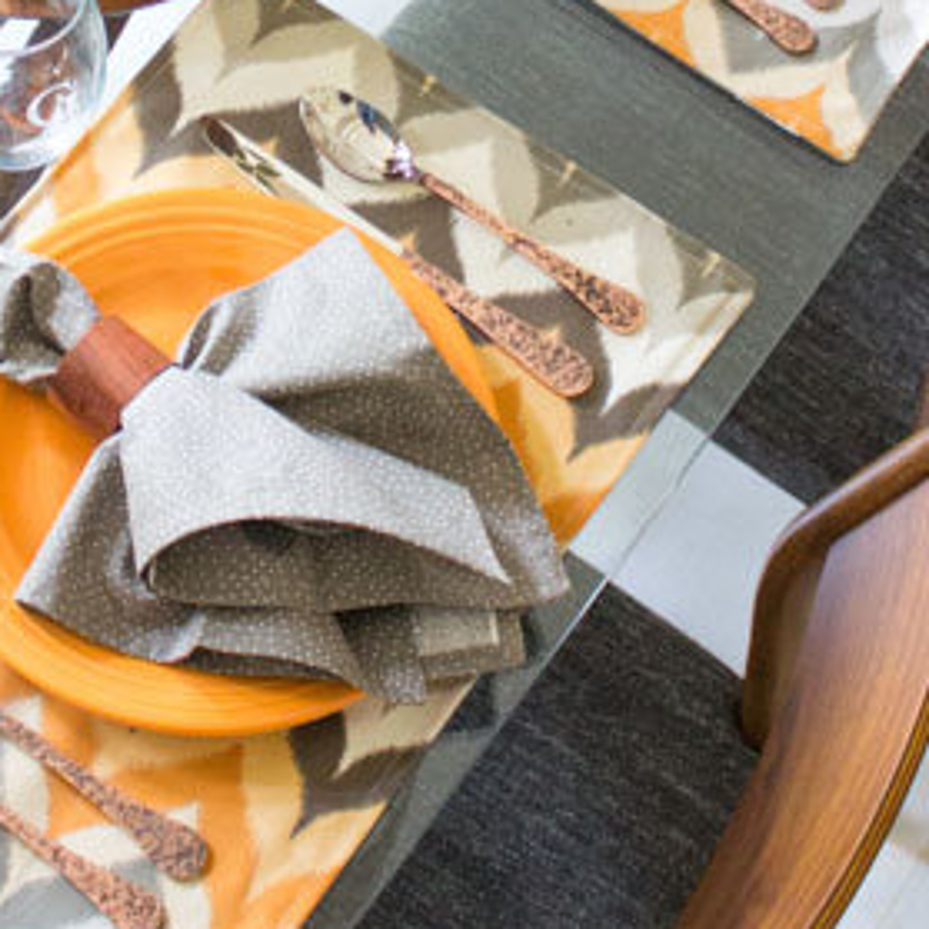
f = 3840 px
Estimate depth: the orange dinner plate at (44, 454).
1.68m
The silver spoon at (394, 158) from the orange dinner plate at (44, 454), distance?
0.23m
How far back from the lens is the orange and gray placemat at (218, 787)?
1.61m
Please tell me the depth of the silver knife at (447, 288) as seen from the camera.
1.76m
